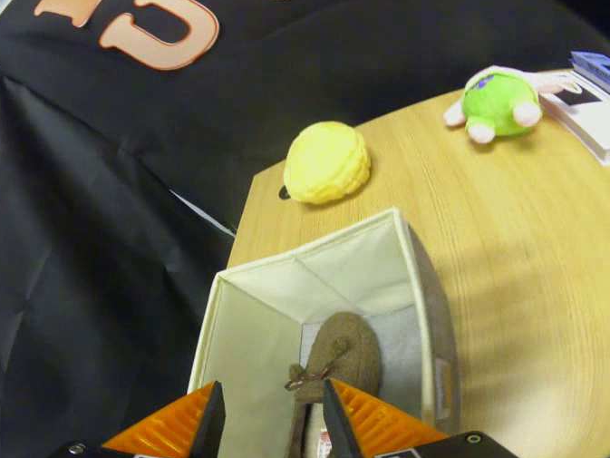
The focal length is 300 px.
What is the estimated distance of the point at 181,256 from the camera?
924mm

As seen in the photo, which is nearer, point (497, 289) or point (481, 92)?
point (497, 289)

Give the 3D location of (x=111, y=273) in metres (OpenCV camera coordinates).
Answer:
(-0.553, 0.134, 0.717)

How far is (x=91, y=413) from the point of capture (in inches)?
19.53

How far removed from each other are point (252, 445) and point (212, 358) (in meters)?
0.119

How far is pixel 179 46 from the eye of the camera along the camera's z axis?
1.842ft

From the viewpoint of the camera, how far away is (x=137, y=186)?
84.5cm

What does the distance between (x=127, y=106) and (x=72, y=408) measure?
1.018 metres

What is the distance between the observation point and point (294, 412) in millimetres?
275

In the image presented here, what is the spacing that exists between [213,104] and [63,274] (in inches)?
26.22

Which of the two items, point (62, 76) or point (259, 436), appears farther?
point (62, 76)

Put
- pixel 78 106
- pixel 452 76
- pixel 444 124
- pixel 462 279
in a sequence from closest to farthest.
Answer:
pixel 462 279, pixel 444 124, pixel 452 76, pixel 78 106

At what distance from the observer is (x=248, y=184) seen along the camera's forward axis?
3.155 ft

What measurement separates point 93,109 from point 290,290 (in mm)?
923

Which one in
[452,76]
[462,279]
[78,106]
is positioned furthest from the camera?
[78,106]

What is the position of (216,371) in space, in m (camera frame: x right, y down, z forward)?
(-0.077, 0.143, 0.226)

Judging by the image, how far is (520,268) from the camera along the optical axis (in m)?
0.259

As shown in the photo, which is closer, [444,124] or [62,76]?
[444,124]

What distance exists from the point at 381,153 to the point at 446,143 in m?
0.129

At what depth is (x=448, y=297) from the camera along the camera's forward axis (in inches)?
11.68

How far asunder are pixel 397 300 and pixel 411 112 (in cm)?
45.7

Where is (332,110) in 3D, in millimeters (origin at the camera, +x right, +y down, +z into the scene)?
(74, -342, 691)

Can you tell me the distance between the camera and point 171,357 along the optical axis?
76.3 centimetres
